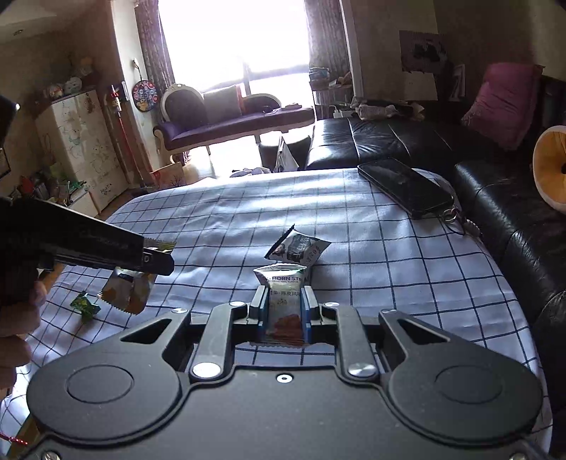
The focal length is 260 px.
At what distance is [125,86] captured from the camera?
6.467 feet

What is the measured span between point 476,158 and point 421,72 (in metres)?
1.208

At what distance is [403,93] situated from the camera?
1775mm

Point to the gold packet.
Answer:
[129, 288]

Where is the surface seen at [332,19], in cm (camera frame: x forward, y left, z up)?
(189.2, -44.1, 202.4)

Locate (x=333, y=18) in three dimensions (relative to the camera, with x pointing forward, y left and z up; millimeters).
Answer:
(1885, -444, 2034)

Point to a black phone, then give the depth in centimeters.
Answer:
(407, 186), 35.9 centimeters

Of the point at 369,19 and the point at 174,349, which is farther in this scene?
the point at 369,19

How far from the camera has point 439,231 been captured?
0.286 m

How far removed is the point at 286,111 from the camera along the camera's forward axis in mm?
2439

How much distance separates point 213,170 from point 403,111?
6.542ft

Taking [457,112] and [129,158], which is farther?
[129,158]

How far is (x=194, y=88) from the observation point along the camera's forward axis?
8.330 feet

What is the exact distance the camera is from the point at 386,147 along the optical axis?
118.9 centimetres

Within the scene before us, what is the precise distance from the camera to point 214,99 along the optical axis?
2.583m

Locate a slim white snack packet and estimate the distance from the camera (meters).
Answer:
[285, 301], 0.124 meters

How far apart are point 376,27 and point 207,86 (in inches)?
79.48

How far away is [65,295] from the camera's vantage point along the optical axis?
0.999 ft

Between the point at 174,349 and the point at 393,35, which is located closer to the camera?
the point at 174,349

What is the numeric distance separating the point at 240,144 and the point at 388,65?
1887 mm

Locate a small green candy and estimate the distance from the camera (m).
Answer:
(84,304), 0.266 m
